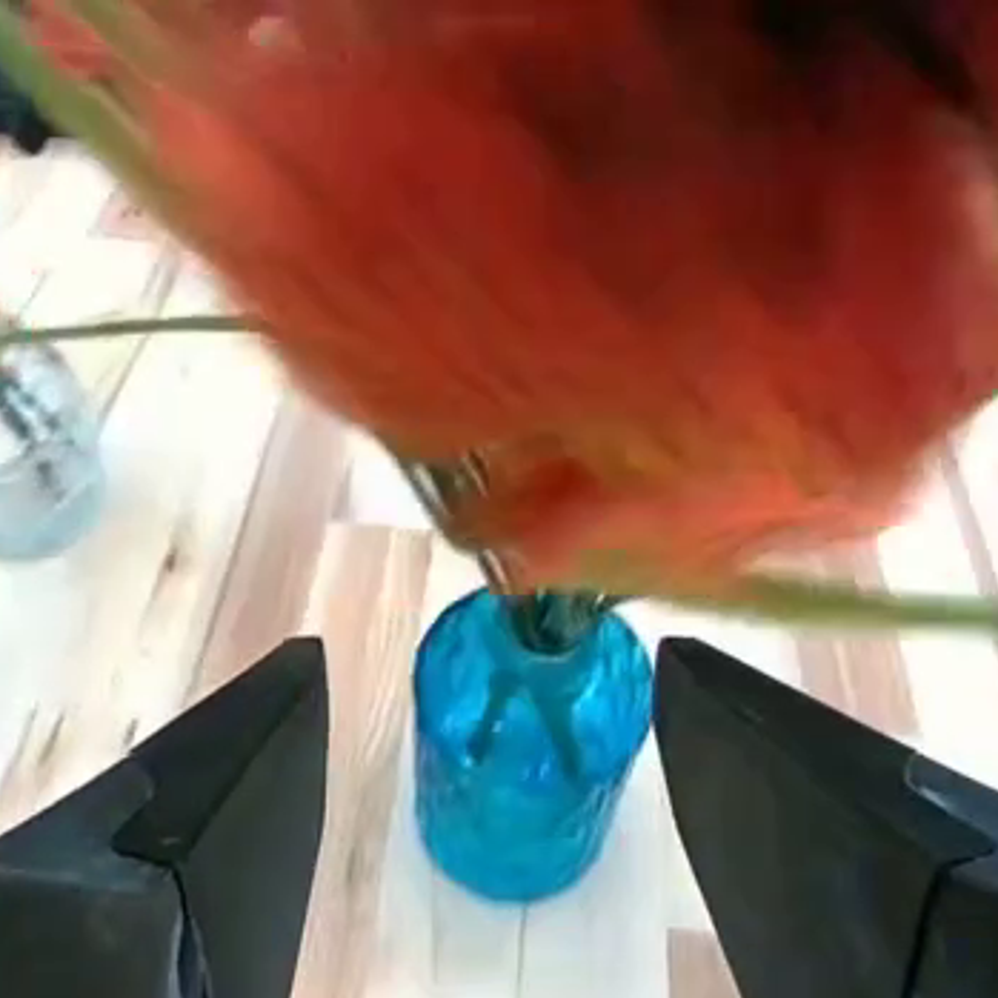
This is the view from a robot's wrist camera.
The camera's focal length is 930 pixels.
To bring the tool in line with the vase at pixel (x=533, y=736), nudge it right.
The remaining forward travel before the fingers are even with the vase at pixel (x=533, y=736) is 10.2 centimeters.
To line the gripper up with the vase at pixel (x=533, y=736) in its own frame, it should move 2.1 centimeters right and 7.3 centimeters down.
